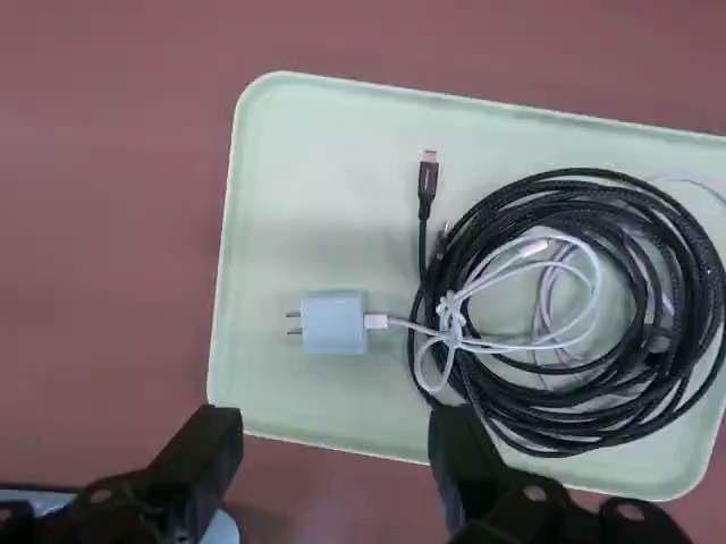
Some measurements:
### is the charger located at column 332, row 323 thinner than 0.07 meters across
yep

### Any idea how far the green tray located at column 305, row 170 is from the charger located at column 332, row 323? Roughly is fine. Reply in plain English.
About 0.11 meters, straight-line.

